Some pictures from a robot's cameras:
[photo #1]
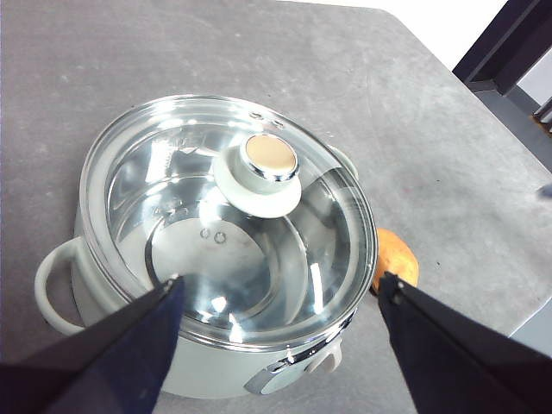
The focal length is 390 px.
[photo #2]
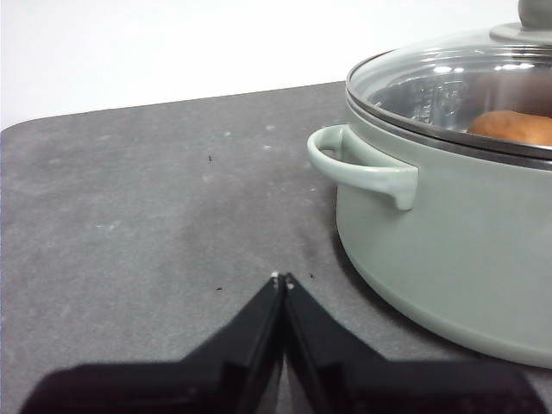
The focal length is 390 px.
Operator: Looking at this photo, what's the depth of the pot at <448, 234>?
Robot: ~19.4 centimetres
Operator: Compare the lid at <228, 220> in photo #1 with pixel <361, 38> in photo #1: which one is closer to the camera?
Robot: the lid at <228, 220> in photo #1
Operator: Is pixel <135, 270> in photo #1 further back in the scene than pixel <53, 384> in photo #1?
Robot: yes
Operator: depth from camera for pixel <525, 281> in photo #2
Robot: ~17.9 centimetres
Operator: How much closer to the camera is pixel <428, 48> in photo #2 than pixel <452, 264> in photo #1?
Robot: 24.9 centimetres
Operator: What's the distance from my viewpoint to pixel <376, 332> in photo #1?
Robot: ~45.7 centimetres
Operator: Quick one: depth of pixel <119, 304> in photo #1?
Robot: ~24.5 centimetres
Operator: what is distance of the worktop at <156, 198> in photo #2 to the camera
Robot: ~42.0 centimetres
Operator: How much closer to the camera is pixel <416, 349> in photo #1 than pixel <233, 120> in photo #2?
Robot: 51.5 centimetres
